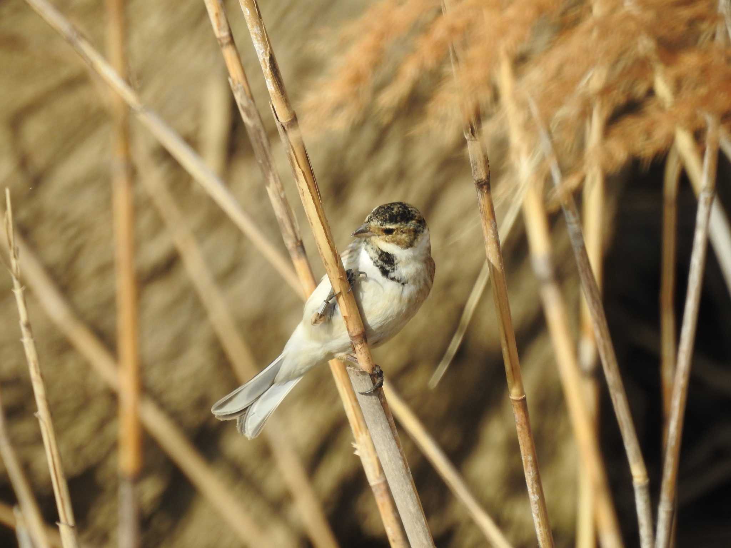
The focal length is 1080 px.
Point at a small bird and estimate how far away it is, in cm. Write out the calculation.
Pixel: (321, 326)
Opposite edges: (237, 427), (426, 226)
Apparent size = sqrt((426 - 237)**2 + (427 - 226)**2) = 276 px
Physical size ~ 12.5 cm
Depth = focal length * physical size / apparent size = 1080 * 12.5 / 276 = 48.9 cm
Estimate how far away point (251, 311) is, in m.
0.606
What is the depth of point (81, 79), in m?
0.555
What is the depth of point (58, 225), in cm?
54.7
